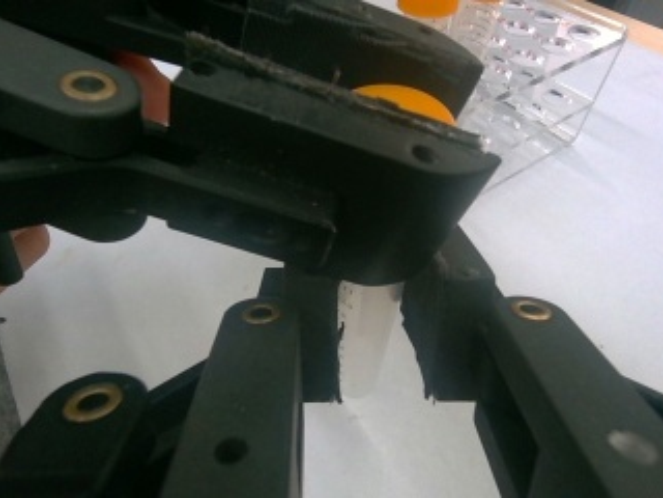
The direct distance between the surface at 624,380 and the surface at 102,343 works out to 20 centimeters.
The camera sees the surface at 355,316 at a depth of 11 centimeters.
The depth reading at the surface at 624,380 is 6 centimeters.
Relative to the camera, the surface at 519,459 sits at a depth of 7 centimeters.
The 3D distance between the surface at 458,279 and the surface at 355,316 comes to 4 centimeters.
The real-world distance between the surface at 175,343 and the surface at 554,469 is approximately 17 centimeters.
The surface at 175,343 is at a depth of 20 centimeters.
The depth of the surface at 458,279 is 8 centimeters.
